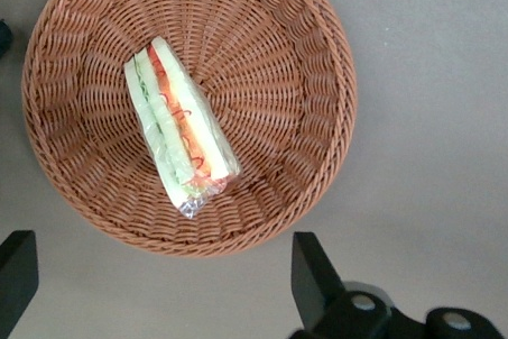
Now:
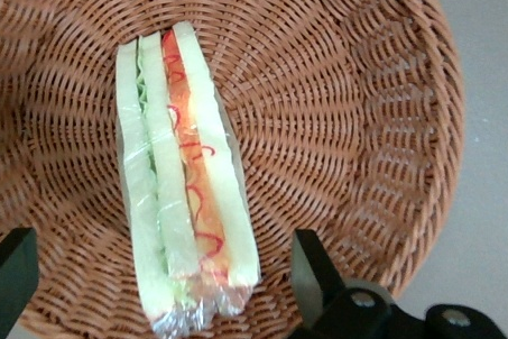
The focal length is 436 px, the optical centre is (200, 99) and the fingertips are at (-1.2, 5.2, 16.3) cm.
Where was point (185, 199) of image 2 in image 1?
[181, 143]
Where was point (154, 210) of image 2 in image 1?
[165, 153]
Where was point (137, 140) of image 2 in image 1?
[148, 118]
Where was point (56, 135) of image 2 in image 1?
[107, 129]
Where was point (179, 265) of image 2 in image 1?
[183, 176]
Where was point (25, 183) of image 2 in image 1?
[99, 163]
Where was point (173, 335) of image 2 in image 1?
[192, 212]
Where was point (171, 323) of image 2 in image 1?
[189, 207]
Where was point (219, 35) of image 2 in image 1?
[183, 36]
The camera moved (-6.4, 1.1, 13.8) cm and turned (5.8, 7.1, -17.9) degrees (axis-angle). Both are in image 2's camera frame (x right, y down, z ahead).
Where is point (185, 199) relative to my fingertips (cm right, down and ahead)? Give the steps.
In image 1: (181, 143)
Lens distortion: small
Corrected for the turn = (181, 143) rotated by (-5.8, -7.1, 17.9) degrees = (106, 172)
Shift in x = 106 - 185 = -79 px
Pixels from centre = 106 - 200 = -94 px
Depth = (focal length * move right - pixels from centre * move ahead) / shift = (436 * (-6.4) - (-94) * 13.8) / (-79) = (-2790.4 - (-1297.2)) / (-79) = -1493.2 / (-79) = 18.9 cm
Right of the camera = (x - centre x) * depth / focal length = (185 - 200) * 18.9 / 436 = -0.7 cm
Down from the camera = (y - centre y) * depth / focal length = (199 - 99) * 18.9 / 436 = 4.3 cm
From the fingertips = (right, down, depth) - fingertips = (-0.7, 4.3, 18.9) - (-1.2, 5.2, 16.3) = (0.5, -0.9, 2.6) cm
Would closing now pinch that exact spot? no
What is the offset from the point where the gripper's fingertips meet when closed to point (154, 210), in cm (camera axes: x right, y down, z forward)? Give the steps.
In image 1: (165, 153)
Lens distortion: small
Corrected for the turn = (165, 153) rotated by (-5.8, -7.1, 17.9) degrees = (87, 177)
Shift in x = 87 - 154 = -67 px
Pixels from centre = 87 - 200 = -113 px
Depth = (focal length * move right - pixels from centre * move ahead) / shift = (436 * (-6.4) - (-113) * 13.8) / (-67) = (-2790.4 - (-1559.4)) / (-67) = -1231 / (-67) = 18.4 cm
Right of the camera = (x - centre x) * depth / focal length = (154 - 200) * 18.4 / 436 = -1.9 cm
Down from the camera = (y - centre y) * depth / focal length = (210 - 99) * 18.4 / 436 = 4.7 cm
From the fingertips = (right, down, depth) - fingertips = (-1.9, 4.7, 18.4) - (-1.2, 5.2, 16.3) = (-0.7, -0.5, 2.1) cm
Would closing now pinch that exact spot? no
